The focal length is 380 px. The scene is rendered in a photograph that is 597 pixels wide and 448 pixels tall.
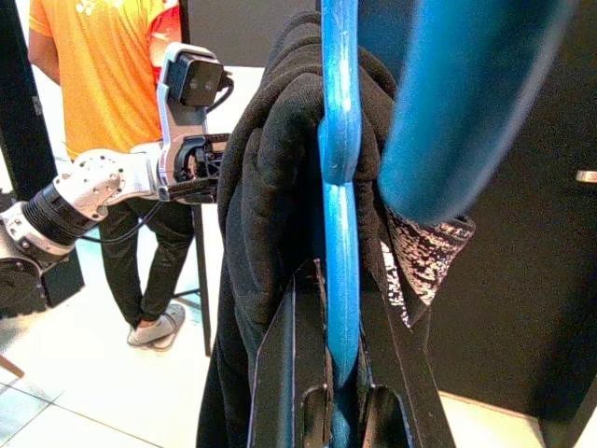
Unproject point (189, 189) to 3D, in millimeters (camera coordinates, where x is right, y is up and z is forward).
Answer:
(-91, 25, 316)

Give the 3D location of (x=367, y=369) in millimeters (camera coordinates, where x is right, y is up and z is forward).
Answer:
(12, -26, 66)

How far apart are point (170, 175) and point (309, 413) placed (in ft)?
0.931

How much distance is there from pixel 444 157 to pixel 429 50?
0.018 meters

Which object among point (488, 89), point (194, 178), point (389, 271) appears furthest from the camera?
point (194, 178)

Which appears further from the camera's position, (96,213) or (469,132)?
(96,213)

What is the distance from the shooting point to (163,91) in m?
0.306

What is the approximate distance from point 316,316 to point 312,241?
0.025 m

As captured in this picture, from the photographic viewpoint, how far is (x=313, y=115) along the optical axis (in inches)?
3.28

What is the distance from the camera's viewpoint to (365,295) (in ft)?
0.269

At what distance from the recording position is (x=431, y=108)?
64 mm

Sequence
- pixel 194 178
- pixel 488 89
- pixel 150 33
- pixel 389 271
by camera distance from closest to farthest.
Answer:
pixel 488 89 → pixel 389 271 → pixel 194 178 → pixel 150 33

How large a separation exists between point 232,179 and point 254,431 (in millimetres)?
70

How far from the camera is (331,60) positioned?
0.071 m

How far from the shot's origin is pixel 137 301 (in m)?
1.409

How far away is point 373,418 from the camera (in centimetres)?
6.6

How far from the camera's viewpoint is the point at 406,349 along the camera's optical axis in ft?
0.230

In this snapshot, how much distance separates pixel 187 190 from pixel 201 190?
0.011 meters

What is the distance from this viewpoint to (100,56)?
3.296ft

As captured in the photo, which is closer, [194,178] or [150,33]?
[194,178]

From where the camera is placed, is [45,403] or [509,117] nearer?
[509,117]

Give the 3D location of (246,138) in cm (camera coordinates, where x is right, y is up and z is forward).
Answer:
(-1.5, 2.3, 10.9)
